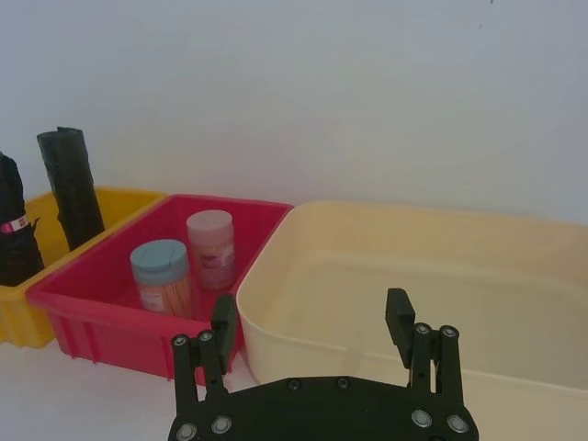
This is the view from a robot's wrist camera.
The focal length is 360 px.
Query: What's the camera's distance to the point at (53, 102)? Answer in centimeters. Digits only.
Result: 53.9
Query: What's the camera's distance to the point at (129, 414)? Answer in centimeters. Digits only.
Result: 27.9
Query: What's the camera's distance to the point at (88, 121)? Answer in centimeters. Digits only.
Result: 54.1
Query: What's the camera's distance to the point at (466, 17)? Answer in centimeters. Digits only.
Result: 37.9
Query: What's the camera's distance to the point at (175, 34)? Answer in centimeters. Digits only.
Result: 45.9
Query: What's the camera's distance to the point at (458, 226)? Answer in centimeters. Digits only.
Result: 43.2
